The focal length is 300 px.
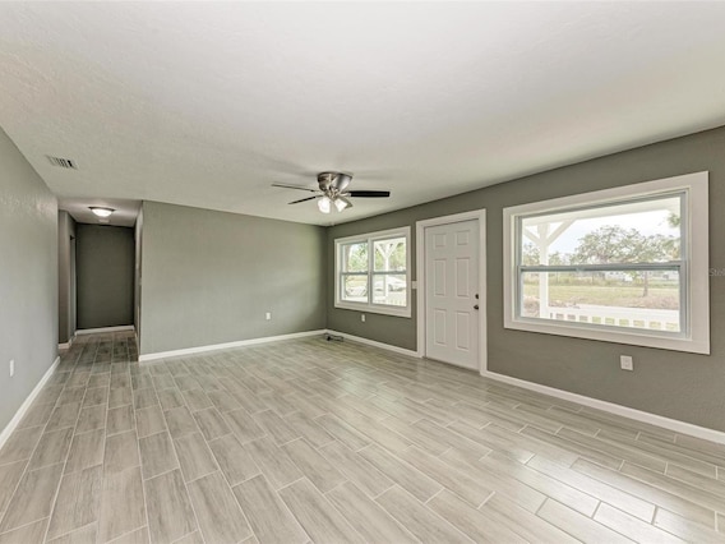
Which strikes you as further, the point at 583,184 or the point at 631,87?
the point at 583,184

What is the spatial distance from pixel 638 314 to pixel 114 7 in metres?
4.21

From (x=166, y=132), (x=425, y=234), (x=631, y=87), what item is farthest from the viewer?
(x=425, y=234)

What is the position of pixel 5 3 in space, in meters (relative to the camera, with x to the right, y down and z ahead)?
(-1.50, -1.12, 1.16)

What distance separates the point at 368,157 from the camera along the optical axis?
2892mm

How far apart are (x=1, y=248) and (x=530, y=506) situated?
405 centimetres

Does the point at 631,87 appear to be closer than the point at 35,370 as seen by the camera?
Yes

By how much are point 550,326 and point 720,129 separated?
2.03 metres

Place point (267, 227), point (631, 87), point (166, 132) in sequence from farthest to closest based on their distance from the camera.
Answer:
point (267, 227) > point (166, 132) > point (631, 87)

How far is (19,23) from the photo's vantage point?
126 cm

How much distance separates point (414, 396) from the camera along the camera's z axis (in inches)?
127

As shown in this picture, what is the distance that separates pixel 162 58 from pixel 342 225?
4849mm

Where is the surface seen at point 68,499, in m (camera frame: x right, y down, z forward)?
(-1.69, 1.31, 1.62)

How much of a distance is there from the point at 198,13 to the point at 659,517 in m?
3.36

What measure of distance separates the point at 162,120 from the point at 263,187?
5.38ft

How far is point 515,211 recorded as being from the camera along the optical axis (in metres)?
3.64

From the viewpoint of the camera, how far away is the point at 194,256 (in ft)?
15.9

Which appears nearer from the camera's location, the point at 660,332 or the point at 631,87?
the point at 631,87

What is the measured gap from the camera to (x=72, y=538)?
1.38 meters

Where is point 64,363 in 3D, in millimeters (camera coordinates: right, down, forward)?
(-4323, 1319, 4072)

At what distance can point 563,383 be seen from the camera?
3228 millimetres

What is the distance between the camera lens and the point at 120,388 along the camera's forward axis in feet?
10.6

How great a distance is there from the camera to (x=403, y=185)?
151 inches
